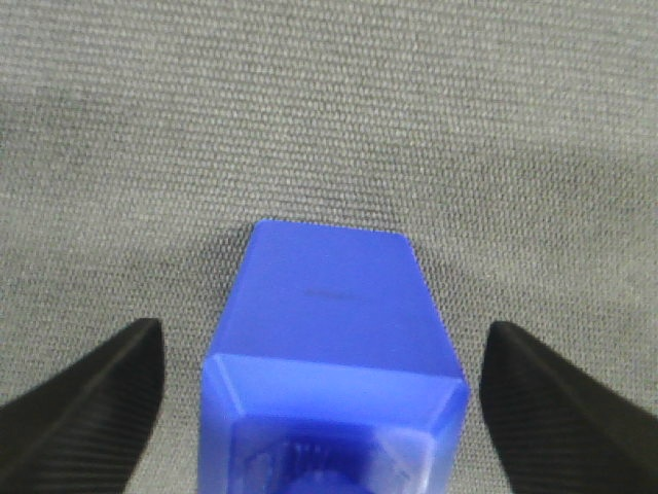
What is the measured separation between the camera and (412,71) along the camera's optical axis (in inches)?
5.27

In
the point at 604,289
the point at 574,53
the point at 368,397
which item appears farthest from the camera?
the point at 604,289

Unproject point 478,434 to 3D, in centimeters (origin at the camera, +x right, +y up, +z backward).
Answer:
(5.0, -6.8, -17.1)

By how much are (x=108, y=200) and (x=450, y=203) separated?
0.322ft

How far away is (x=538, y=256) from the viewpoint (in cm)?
15.0

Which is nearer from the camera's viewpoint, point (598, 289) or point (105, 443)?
point (105, 443)

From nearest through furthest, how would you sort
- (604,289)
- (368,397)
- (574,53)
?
(368,397) → (574,53) → (604,289)

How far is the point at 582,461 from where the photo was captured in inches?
3.04

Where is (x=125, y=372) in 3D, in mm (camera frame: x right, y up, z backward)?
(-38, -26, -96)

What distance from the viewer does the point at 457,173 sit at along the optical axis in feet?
0.467

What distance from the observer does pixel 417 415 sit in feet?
0.269

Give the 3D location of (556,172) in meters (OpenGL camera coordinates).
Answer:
(0.063, 0.016, -0.142)

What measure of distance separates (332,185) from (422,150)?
0.087 ft

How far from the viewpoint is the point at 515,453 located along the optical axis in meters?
0.102

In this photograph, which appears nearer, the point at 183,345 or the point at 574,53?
the point at 574,53

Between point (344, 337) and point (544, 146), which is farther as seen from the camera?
point (544, 146)

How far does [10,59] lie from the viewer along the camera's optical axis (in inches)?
5.30

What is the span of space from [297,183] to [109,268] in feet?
0.207

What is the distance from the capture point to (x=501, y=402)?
10.9cm

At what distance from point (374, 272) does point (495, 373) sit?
34 millimetres

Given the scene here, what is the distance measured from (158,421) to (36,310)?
5.3 centimetres

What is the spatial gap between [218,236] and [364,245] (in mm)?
44

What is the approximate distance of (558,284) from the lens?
153 mm
